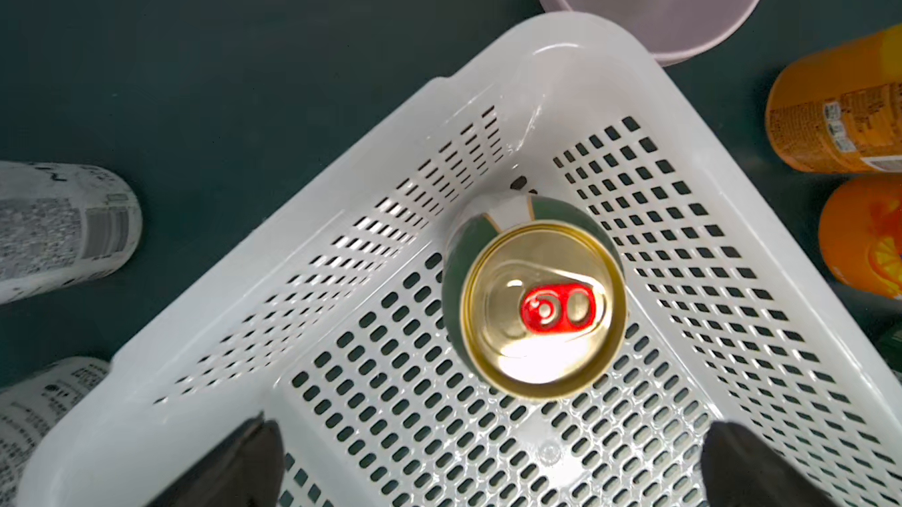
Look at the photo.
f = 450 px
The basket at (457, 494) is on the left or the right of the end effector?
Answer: left
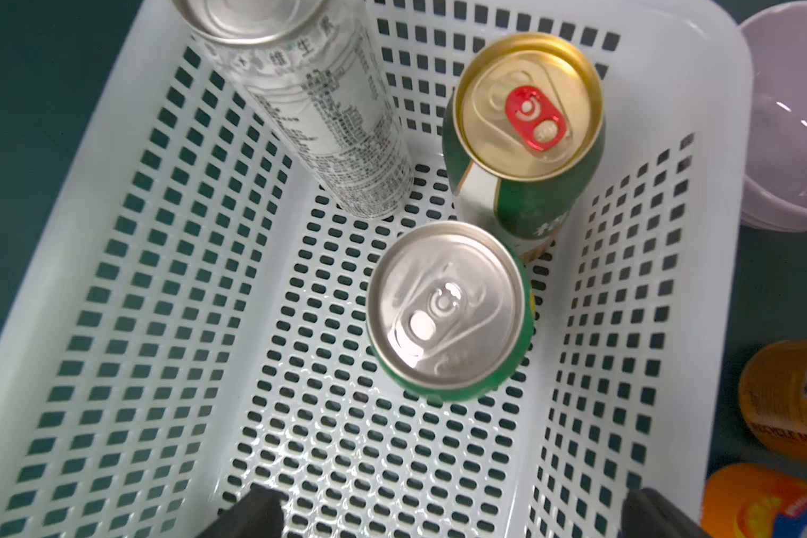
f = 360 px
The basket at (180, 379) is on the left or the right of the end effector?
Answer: left
